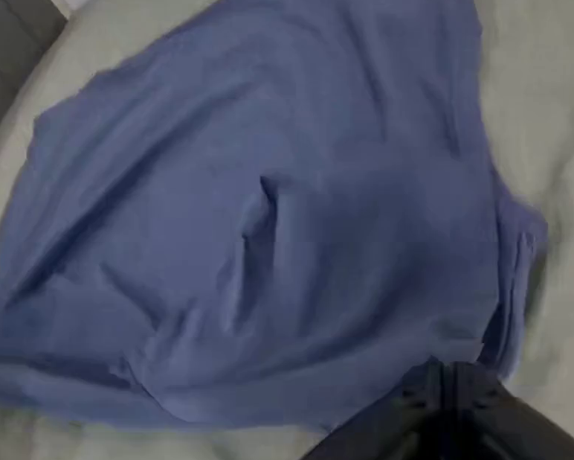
Query: Which is closer to the camera if you compare the spot at (468, 129) and the spot at (347, 448)?
Result: The spot at (347, 448).
Query: which one closer to camera, the spot at (149, 400) or the spot at (517, 290)?
Result: The spot at (517, 290).
Query: Tell me if the spot at (194, 347) is beyond 20 inches from the camera. Reply YES or NO.
Result: NO.
Query: camera to the spot at (111, 292) distance pls
Use inches.
Result: 12.0 inches.
Query: Tell me how far into the scene the spot at (477, 151) sits, measured from the camera. Use inches.
Result: 8.4 inches.
